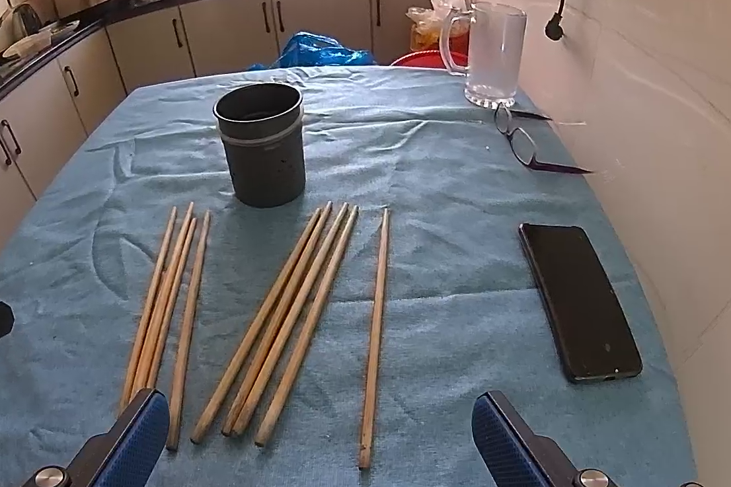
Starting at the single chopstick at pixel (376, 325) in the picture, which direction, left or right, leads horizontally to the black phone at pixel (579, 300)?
Right
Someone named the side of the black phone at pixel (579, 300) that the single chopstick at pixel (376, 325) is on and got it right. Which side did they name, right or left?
Left
